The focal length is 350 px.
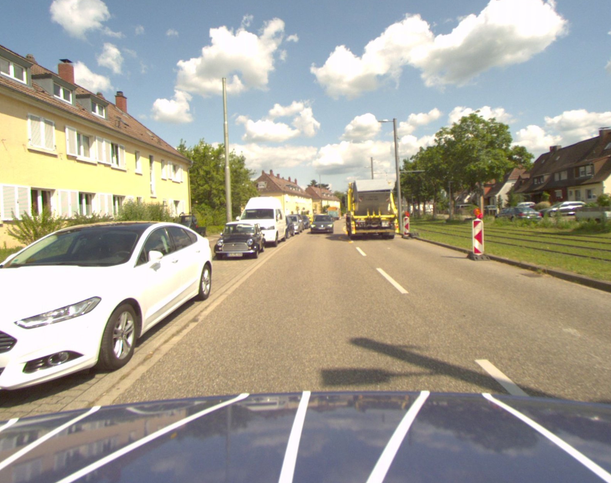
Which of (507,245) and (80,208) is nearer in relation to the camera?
(507,245)

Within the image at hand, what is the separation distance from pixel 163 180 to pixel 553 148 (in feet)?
182

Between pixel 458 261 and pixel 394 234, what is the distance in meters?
6.55

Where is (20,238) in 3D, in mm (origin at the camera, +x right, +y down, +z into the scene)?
(-9417, -127, 11630)

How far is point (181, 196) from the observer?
28.1 metres

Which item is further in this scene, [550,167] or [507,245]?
[550,167]

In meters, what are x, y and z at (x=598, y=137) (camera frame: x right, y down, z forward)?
(36.62, -13.07, 42.79)

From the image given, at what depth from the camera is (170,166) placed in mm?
25957

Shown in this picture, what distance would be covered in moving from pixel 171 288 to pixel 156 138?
2623cm

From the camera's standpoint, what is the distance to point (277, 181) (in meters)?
72.4

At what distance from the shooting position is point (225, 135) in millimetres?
22443

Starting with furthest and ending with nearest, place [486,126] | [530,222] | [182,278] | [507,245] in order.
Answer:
[486,126] > [530,222] > [507,245] > [182,278]

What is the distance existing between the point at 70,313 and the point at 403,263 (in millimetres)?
9416

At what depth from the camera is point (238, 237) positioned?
494 inches

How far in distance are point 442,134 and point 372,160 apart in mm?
18495

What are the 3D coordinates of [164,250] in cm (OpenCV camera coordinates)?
(-207, 13, 519)

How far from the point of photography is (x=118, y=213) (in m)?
16.9

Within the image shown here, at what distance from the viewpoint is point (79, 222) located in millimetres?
15506

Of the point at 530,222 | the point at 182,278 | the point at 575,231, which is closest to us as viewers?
the point at 182,278

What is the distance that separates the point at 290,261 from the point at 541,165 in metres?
57.0

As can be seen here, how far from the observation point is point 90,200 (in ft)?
59.4

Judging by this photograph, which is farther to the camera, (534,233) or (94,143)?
(534,233)

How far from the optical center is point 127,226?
16.6 metres
